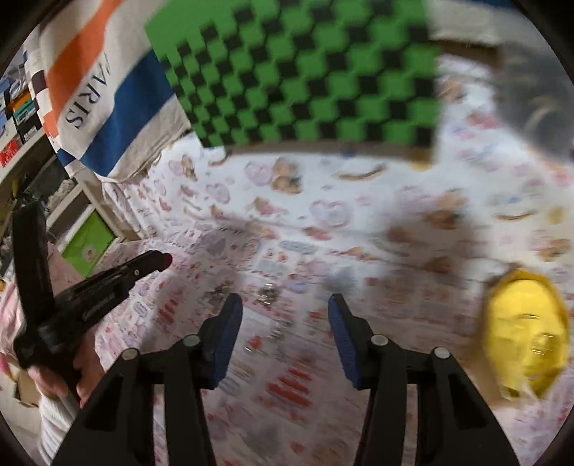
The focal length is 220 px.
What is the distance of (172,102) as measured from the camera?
0.185m

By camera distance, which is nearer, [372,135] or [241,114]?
[372,135]

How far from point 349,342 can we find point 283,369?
0.368ft

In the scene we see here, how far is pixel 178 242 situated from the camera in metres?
0.327

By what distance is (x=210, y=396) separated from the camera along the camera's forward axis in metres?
0.155

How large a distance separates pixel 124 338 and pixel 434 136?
37.7 cm

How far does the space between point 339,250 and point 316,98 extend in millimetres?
163

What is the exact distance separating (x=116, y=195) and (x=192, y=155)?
0.365 meters

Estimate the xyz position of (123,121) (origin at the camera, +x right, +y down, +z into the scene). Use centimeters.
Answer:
(-20.0, -15.0, 18.6)

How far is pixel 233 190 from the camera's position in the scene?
0.223 m

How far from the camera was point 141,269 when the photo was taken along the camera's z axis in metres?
0.171

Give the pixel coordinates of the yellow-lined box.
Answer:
(525,334)

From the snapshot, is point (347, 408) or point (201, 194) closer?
point (347, 408)

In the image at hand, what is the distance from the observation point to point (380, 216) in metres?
0.163

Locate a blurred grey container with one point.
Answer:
[534, 104]

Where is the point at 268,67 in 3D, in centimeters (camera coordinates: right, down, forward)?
(-0.9, -9.3, 8.9)

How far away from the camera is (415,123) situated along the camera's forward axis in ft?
0.268

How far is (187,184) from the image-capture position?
259mm

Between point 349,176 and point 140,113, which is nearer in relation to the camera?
point 349,176
